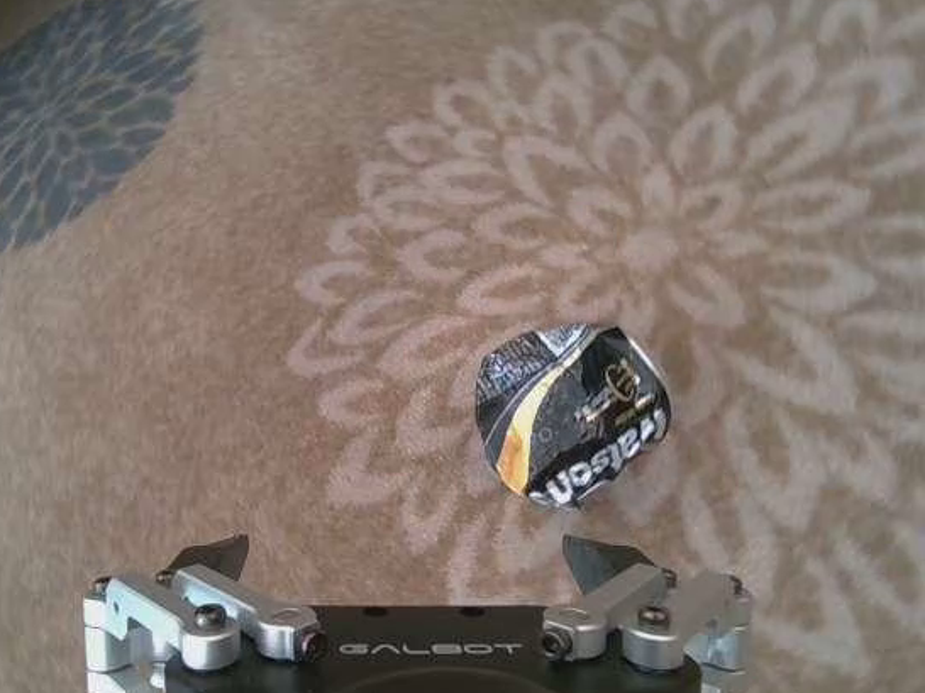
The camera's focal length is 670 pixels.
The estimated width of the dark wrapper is 9 centimeters.
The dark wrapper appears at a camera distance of 32 centimeters.
